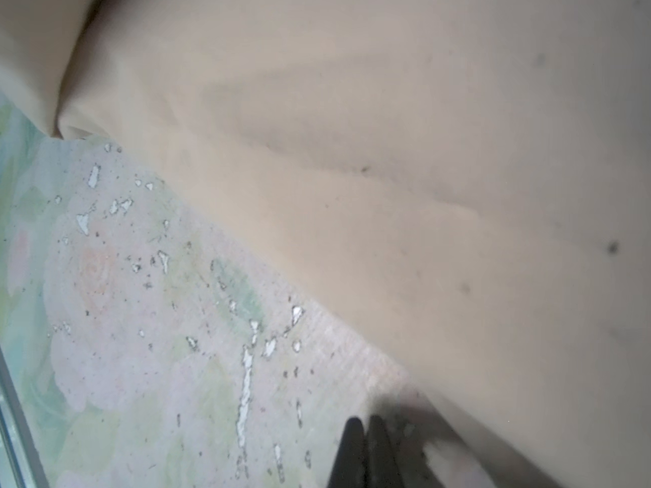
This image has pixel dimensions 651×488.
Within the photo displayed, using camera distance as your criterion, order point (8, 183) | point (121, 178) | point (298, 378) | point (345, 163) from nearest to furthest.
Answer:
point (345, 163) < point (298, 378) < point (121, 178) < point (8, 183)

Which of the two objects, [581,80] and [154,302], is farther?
[154,302]

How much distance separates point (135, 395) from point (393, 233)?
5.75 inches

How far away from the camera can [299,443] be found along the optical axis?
111 millimetres

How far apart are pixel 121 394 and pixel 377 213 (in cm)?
15.6

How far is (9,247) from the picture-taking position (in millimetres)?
255

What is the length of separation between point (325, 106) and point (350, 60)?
1.2cm

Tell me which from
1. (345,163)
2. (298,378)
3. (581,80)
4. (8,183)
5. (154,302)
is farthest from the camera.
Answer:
(8,183)

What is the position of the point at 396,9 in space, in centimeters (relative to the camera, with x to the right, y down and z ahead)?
(1.7, -5.1, 7.6)

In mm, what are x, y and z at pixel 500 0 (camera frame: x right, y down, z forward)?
(37, -48, 67)

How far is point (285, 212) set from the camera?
0.106 meters

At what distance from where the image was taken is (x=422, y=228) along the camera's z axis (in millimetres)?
75

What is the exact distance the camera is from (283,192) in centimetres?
10.4

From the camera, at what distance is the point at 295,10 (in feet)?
0.294

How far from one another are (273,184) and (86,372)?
15.5 cm

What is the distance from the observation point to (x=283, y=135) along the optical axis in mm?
99

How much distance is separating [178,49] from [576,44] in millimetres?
121

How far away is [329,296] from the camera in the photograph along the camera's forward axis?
0.102 metres

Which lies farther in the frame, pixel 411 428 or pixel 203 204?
pixel 203 204

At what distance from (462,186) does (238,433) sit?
0.364ft

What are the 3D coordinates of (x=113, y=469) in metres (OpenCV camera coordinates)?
(-0.097, 0.097, 0.170)

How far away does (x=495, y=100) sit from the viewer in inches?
2.66

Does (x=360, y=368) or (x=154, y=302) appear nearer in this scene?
(x=360, y=368)
